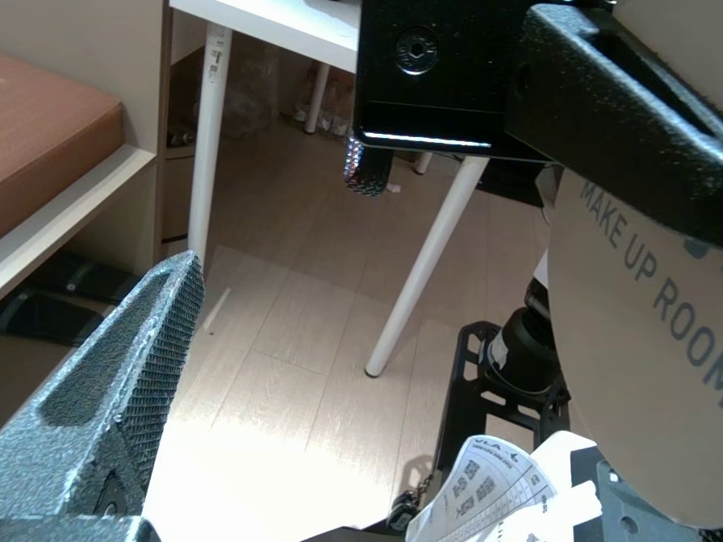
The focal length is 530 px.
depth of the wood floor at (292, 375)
1.19m
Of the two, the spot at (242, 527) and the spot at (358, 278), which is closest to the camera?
the spot at (242, 527)
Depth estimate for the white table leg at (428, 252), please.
1.03m
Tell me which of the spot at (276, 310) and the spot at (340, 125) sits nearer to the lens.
the spot at (276, 310)
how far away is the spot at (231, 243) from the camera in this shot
1.44m
